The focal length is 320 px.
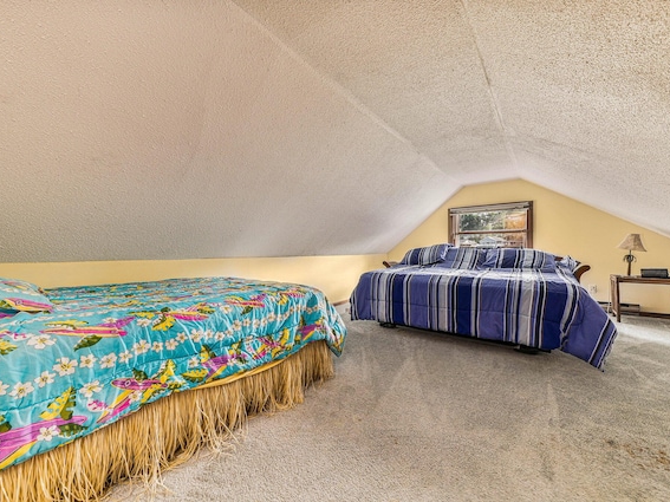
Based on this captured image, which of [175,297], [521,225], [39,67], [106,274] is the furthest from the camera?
[521,225]

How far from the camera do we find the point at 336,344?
215 cm

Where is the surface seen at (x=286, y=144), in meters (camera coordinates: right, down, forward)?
(-0.37, -0.80, 2.36)

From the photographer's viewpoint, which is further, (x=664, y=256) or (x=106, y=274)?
(x=664, y=256)

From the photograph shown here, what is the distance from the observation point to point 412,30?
1472 mm

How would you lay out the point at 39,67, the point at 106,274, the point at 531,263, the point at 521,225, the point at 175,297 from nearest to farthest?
the point at 39,67
the point at 175,297
the point at 106,274
the point at 531,263
the point at 521,225

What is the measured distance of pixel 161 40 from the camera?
4.71ft

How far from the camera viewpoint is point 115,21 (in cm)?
130

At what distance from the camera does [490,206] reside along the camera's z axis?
490 cm

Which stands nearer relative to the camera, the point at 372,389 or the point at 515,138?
the point at 372,389

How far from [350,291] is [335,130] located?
3.21m

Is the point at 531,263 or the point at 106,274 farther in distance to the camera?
the point at 531,263

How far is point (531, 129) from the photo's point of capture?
239 centimetres

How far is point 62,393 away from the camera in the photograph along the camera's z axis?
38.8 inches

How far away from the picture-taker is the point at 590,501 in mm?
1106

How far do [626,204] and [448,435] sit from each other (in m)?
3.18

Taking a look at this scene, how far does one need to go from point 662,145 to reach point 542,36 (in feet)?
3.19

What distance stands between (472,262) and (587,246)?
1756 millimetres

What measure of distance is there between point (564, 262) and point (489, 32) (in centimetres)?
326

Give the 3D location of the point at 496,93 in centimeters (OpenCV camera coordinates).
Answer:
(100, -97, 199)

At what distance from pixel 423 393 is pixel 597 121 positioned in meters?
1.80

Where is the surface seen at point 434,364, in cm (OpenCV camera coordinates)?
(74, 85, 240)

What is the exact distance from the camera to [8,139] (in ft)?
4.75
